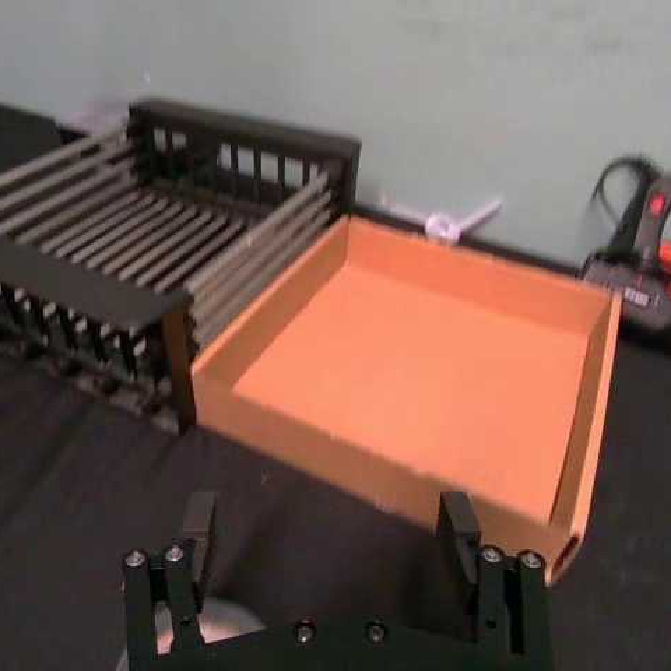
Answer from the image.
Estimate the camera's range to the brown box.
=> around 13.9 inches
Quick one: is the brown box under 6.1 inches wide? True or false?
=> false
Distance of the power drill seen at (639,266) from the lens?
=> around 14.4 inches
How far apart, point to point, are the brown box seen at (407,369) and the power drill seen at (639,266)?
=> around 6.8 inches
